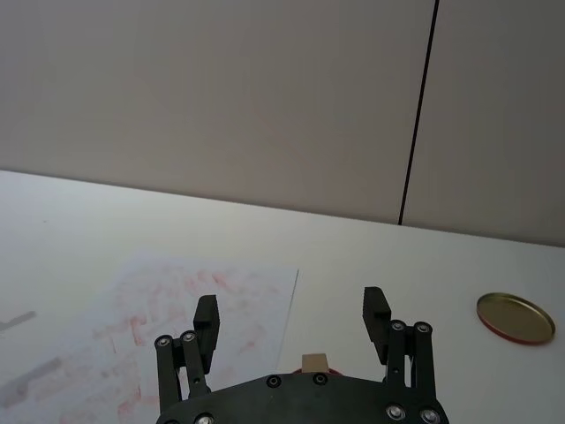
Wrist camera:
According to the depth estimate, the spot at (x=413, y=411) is 3.9 inches from the camera.
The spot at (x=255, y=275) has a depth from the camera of 15.8 inches.
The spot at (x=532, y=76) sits 14.6 inches from the camera.
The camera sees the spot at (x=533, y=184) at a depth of 16.6 inches.
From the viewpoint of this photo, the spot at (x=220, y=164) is 21.1 inches away.
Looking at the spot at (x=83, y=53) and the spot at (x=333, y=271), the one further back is the spot at (x=83, y=53).
